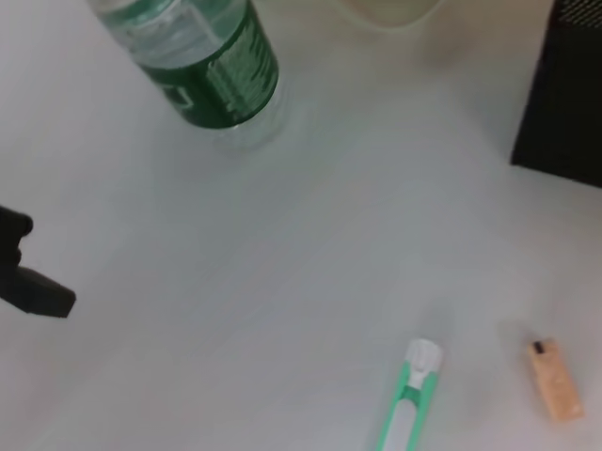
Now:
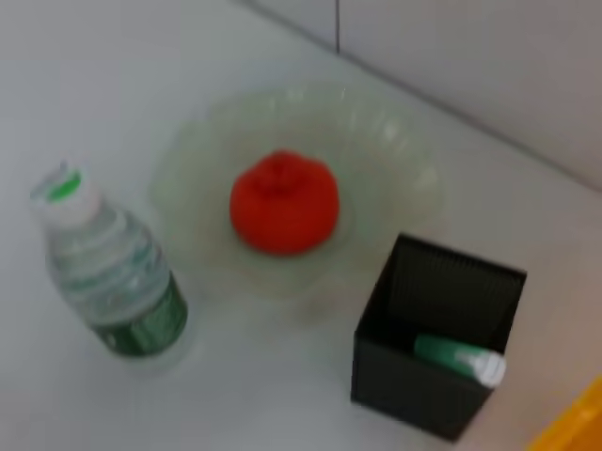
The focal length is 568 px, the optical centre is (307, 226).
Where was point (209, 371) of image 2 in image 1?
[314, 141]
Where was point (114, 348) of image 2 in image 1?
[191, 110]
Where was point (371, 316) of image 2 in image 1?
[566, 4]
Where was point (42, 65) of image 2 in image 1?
out of view
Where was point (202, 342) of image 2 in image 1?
[301, 107]
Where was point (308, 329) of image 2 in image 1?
[440, 77]
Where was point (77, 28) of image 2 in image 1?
out of view
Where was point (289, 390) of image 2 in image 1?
[421, 155]
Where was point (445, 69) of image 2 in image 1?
out of view
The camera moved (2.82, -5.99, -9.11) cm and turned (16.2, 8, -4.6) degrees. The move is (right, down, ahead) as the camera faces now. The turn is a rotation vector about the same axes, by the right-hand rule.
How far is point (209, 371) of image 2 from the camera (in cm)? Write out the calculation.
In image 1: (314, 141)
Lens distortion: small
Corrected for the turn = (314, 141) rotated by (-16.2, -8, 4.6) degrees = (234, 300)
Parallax in y = 300 - 371 = -71 px
Pixels from centre = 300 - 226 = 74 px
Depth = (focal length · move down - pixels from centre · move ahead) / parallax = (568 · (-5.99) - 74 · (-9.11)) / (-71) = (-3402.32 - (-674.14)) / (-71) = -2728.18 / (-71) = 38.4 cm
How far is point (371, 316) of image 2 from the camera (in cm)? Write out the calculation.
In image 1: (566, 4)
Lens distortion: small
Corrected for the turn = (566, 4) rotated by (-16.2, -8, 4.6) degrees = (472, 197)
Parallax in y = 197 - 316 = -119 px
Pixels from centre = 197 - 226 = -29 px
Depth = (focal length · move down - pixels from centre · move ahead) / parallax = (568 · (-5.99) - (-29) · (-9.11)) / (-119) = (-3402.32 - 264.19) / (-119) = -3666.51 / (-119) = 30.8 cm
